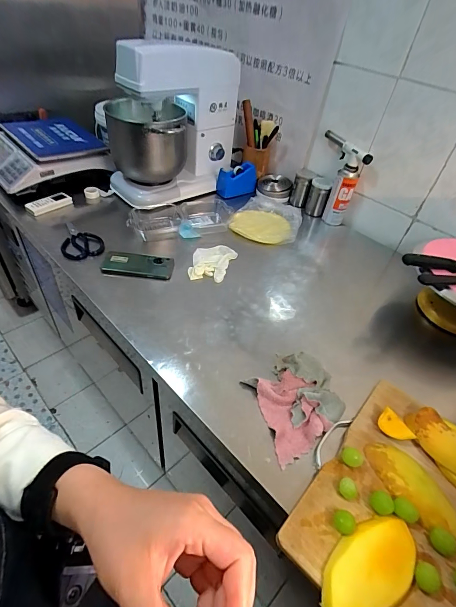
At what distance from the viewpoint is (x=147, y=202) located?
3.223ft

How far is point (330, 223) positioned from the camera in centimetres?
106.1

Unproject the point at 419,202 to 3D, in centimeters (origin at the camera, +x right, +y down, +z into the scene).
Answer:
(51.7, -27.5, 89.4)

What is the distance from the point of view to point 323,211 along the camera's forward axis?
3.460 feet

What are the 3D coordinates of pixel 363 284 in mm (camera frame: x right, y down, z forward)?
(422, -59, 1030)

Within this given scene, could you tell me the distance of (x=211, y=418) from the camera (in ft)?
1.86

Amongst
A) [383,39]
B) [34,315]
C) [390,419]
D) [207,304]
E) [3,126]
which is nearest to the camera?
[390,419]

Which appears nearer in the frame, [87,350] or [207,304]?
[207,304]

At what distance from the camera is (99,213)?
1.03 m

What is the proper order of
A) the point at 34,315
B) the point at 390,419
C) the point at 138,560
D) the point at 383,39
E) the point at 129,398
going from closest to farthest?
the point at 138,560 < the point at 390,419 < the point at 383,39 < the point at 129,398 < the point at 34,315

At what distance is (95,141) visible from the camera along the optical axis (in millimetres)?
1040

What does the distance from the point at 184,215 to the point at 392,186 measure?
59.7 cm

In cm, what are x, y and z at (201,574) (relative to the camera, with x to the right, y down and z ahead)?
(-1.8, 18.0, 21.9)

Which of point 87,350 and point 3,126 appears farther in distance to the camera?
point 87,350

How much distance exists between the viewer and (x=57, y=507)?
24.2 centimetres

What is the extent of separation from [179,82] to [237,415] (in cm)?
82.6

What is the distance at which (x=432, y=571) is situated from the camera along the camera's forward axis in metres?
0.41

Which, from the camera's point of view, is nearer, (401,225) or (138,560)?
(138,560)

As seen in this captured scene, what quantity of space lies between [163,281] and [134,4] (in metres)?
1.00

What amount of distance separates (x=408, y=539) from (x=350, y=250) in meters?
0.81

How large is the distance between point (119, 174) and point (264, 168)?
49.1 centimetres

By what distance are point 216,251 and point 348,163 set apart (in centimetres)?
46.2

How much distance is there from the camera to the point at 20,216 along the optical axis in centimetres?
97.0
